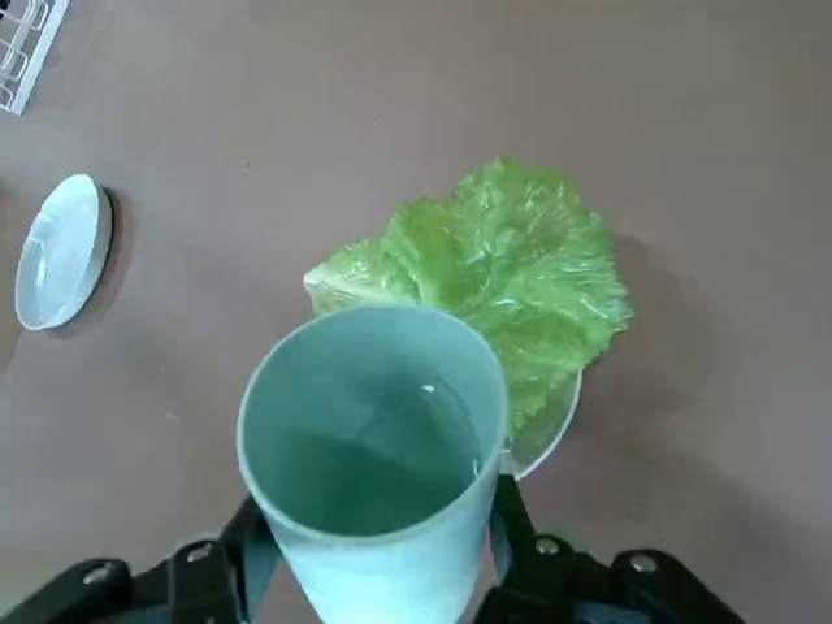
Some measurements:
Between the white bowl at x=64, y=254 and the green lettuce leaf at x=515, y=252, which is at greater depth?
The white bowl

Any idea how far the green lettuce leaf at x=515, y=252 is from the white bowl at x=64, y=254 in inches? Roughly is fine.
Around 23 inches

